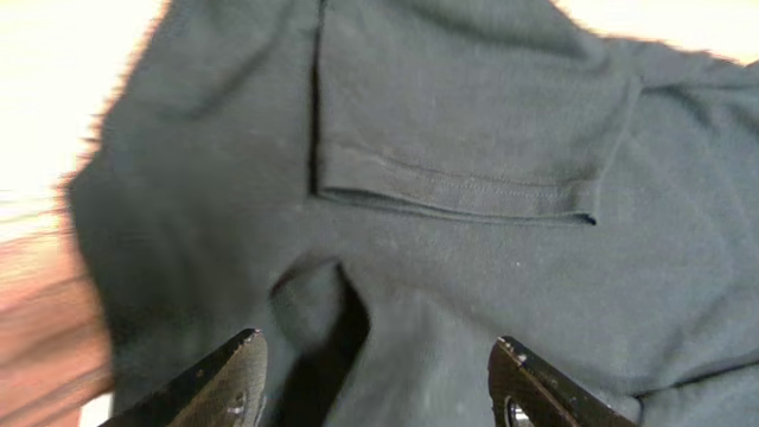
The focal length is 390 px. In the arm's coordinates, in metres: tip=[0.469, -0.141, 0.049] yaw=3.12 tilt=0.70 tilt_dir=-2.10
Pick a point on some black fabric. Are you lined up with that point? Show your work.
Black fabric: pixel (664, 237)
Spot straight below the gripper: (324, 322)
Gap right in the picture ≈ 0.203 m
Gap up in the picture ≈ 0.039 m
Picture right, in the arm's axes = (cos(yaw), sin(yaw)) = (cos(3.12), sin(3.12)) = (-1.000, 0.022)
Picture up, in the arm's axes = (-sin(yaw), cos(yaw)) = (-0.022, -1.000)
Move = gap right × picture right + gap up × picture up = 0.203 × (-1.000, 0.022) + 0.039 × (-0.022, -1.000) = (-0.204, -0.035) m
Target = tip + move = (0.469, -0.141) + (-0.204, -0.035) = (0.265, -0.176) m
Distance to move = √((-0.204)² + (-0.035)²) = 0.207 m
Lined up (within 0.02 m)? 0.207 ≥ 0.02, so no
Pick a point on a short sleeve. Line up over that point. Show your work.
Short sleeve: pixel (461, 119)
Spot straight below the gripper: (324, 322)
Gap right in the picture ≈ 0.062 m
Gap up in the picture ≈ 0.090 m
Picture right, in the arm's axes = (cos(yaw), sin(yaw)) = (cos(3.12), sin(3.12)) = (-1.000, 0.022)
Picture up, in the arm's axes = (-sin(yaw), cos(yaw)) = (-0.022, -1.000)
Move = gap right × picture right + gap up × picture up = 0.062 × (-1.000, 0.022) + 0.090 × (-0.022, -1.000) = (-0.064, -0.089) m
Target = tip + move = (0.469, -0.141) + (-0.064, -0.089) = (0.405, -0.230) m
Distance to move = √((-0.064)² + (-0.089)²) = 0.110 m
Lined up before moving (within 0.02 m)? 0.110 ≥ 0.02, so no
